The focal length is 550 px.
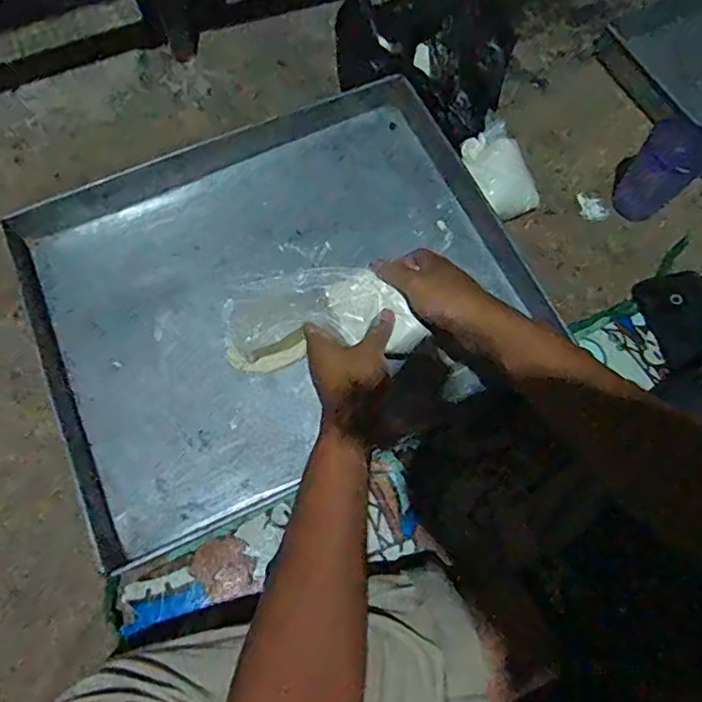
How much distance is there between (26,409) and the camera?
594mm

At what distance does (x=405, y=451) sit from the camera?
58.2cm

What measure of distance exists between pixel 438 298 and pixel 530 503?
23.2 cm

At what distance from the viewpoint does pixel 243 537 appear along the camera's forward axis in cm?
54.3

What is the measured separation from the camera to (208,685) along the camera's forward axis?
1.245 ft

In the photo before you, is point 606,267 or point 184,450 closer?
point 184,450

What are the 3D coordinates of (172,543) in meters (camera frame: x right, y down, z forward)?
(-0.172, 0.186, 0.531)

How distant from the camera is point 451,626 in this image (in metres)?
0.414

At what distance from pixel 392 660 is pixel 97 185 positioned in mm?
595

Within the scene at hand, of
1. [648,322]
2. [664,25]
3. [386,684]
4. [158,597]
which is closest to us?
[386,684]

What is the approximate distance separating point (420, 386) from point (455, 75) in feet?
1.353

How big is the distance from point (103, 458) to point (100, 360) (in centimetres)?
10.7

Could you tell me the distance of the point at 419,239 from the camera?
66.9cm

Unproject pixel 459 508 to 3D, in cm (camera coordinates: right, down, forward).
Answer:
(11.0, 15.9, 55.8)

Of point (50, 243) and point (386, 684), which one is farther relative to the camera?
point (50, 243)

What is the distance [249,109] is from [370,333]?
0.405 m

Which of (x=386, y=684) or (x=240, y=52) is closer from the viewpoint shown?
(x=386, y=684)

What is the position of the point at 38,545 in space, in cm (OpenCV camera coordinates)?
(-32.1, 20.0, 56.5)

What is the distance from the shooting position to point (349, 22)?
0.734 metres

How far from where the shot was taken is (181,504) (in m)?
0.554

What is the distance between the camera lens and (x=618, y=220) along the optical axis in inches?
27.47

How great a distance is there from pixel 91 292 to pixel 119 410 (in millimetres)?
146

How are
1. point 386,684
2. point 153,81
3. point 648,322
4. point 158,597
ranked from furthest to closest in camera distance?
point 153,81
point 648,322
point 158,597
point 386,684
